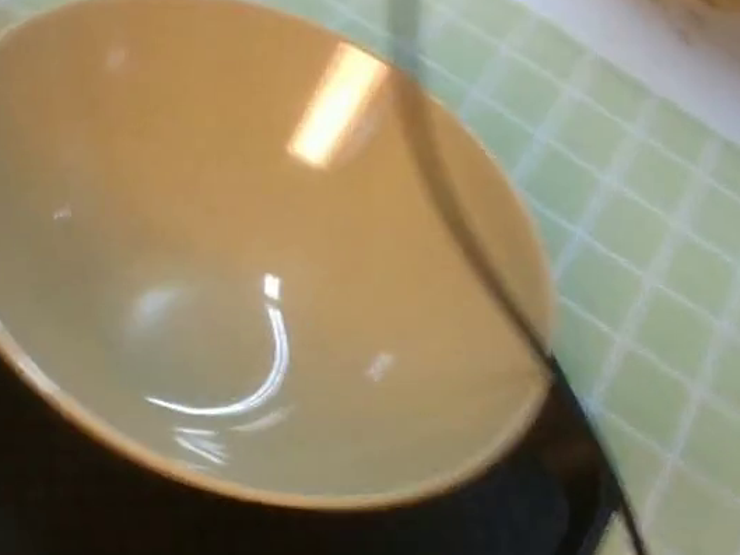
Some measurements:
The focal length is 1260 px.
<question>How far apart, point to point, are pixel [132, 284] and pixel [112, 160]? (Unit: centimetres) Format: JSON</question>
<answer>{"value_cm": 4.8}</answer>
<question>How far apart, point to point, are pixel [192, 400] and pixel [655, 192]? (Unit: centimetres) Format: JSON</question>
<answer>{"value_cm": 30.7}</answer>
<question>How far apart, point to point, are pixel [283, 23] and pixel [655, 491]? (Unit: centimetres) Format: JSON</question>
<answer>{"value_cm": 24.3}</answer>
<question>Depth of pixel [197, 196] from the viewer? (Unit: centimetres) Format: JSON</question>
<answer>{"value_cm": 49.8}</answer>
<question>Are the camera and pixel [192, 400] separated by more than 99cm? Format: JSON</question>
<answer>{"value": false}</answer>
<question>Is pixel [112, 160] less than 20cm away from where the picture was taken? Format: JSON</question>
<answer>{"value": false}</answer>
